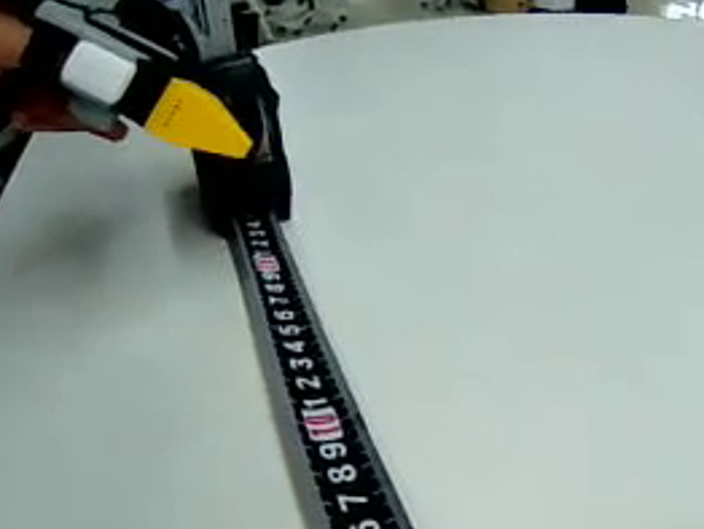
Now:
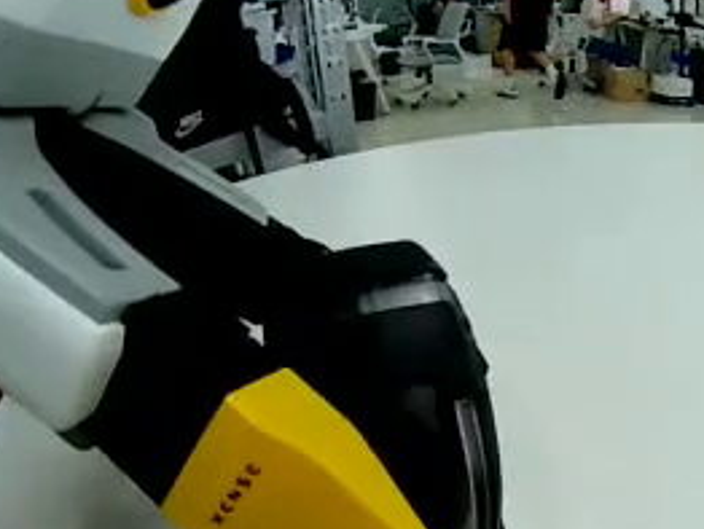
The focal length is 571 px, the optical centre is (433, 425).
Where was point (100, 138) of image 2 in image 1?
[103, 24]
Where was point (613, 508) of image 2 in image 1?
[360, 182]
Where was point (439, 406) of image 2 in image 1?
[249, 100]
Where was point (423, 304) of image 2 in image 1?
[243, 67]
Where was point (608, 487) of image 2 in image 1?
[359, 176]
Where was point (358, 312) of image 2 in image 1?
[218, 72]
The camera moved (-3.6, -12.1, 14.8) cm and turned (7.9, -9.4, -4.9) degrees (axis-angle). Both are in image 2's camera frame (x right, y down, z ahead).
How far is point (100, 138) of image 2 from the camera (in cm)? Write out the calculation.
Same point in image 1: (103, 24)
Lens distortion: too large to triangulate
Depth by eye ≈ 11.0 cm
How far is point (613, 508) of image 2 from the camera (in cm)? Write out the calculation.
Same point in image 1: (360, 182)
Lens distortion: too large to triangulate
Depth by eye ≈ 16.9 cm
